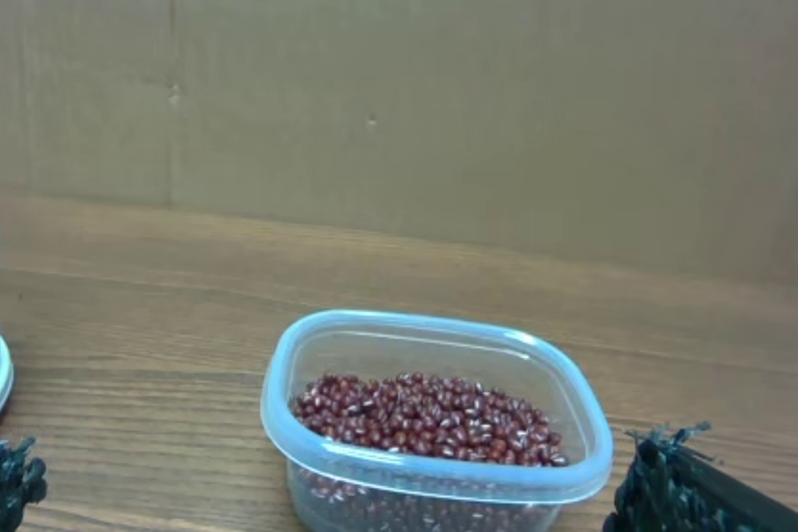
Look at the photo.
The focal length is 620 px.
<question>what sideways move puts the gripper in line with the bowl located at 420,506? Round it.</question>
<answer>It's 0.04 m to the right.</answer>
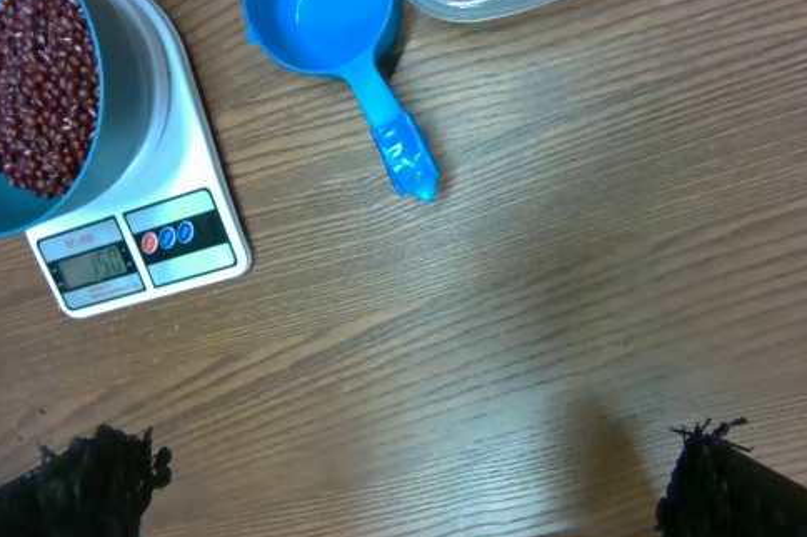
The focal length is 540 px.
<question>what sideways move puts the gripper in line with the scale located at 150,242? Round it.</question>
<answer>It's 0.18 m to the left.</answer>
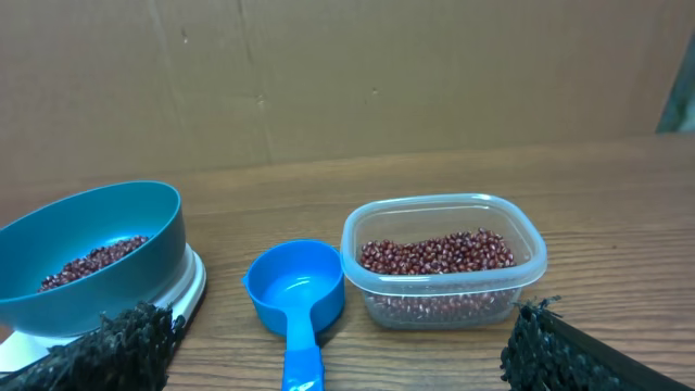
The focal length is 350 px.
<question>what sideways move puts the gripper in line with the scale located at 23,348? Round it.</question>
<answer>It's 0.27 m to the left.</answer>
